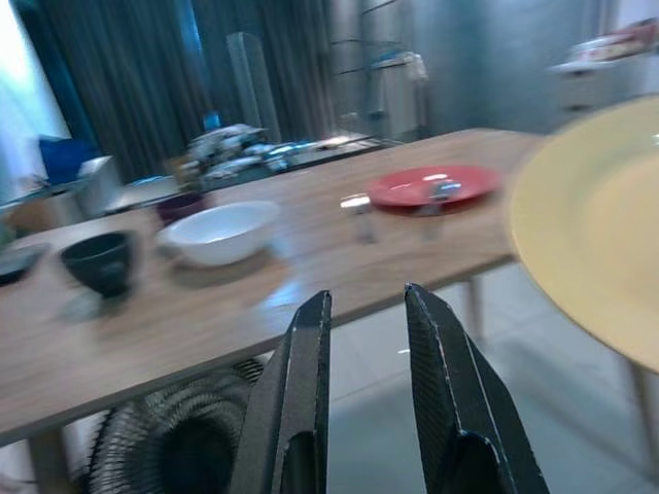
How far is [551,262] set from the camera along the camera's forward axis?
0.174 m

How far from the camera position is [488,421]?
0.215 feet

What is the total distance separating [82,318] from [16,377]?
84mm

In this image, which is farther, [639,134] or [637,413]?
[637,413]

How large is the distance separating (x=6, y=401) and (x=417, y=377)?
400 mm

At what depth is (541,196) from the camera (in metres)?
0.207

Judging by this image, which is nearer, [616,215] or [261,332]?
[616,215]

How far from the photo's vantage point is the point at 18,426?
31.4 cm

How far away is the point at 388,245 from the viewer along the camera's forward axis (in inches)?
19.27

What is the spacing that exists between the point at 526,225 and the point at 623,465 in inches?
40.10

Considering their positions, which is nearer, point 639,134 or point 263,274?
point 639,134

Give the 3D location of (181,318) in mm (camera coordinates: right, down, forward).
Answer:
(-151, 72, 415)

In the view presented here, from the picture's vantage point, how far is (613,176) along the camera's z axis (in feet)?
0.707

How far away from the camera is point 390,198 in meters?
0.641

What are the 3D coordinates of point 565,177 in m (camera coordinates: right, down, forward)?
(0.121, -0.036, 0.216)

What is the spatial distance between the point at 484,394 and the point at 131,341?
0.395m

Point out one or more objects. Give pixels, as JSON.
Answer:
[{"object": "white bowl", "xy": [221, 232]}]

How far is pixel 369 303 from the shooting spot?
14.96 inches
